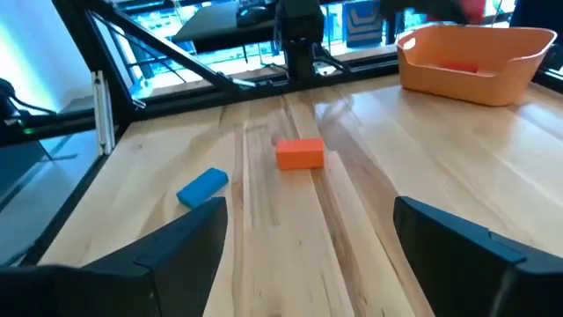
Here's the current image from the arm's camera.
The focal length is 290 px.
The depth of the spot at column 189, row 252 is 2.9 inches.
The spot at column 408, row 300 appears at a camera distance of 8.8 inches.
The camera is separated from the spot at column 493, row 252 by 2.5 inches.
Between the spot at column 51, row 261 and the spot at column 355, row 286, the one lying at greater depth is the spot at column 51, row 261.
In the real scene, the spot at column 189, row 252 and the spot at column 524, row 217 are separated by 12.6 inches, point to point.
